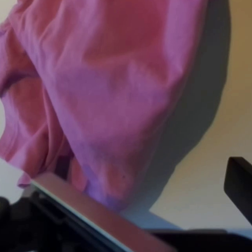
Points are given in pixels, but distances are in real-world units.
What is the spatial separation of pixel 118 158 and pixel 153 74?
47 millimetres

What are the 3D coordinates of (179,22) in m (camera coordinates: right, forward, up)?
(0.023, 0.130, 0.046)

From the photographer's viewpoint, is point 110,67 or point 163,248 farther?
point 110,67

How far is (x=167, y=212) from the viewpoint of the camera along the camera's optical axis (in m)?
0.191

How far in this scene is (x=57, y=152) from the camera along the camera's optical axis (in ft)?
0.603

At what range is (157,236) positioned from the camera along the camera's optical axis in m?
0.084

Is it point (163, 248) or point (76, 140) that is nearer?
point (163, 248)

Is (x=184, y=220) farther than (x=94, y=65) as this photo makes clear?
Yes

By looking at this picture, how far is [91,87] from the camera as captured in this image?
5.77 inches

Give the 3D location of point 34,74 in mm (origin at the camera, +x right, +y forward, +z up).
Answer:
(-61, 186, 34)

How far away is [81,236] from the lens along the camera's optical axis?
8.6 centimetres

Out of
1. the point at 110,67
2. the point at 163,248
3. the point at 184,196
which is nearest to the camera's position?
the point at 163,248

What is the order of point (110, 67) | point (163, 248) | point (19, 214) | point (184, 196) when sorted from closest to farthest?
point (163, 248) < point (19, 214) < point (110, 67) < point (184, 196)

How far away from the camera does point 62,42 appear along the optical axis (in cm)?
15.4

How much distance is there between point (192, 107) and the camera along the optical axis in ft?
0.604

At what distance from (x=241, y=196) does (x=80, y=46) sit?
4.42 inches

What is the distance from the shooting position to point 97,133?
0.148 meters

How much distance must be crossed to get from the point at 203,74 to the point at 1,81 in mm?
129

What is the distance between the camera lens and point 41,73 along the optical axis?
0.544ft

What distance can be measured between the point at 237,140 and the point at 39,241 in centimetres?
12.8

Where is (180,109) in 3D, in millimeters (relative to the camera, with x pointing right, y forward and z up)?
(34, 186, 10)

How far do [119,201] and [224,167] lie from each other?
0.228ft

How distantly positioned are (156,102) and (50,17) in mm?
86
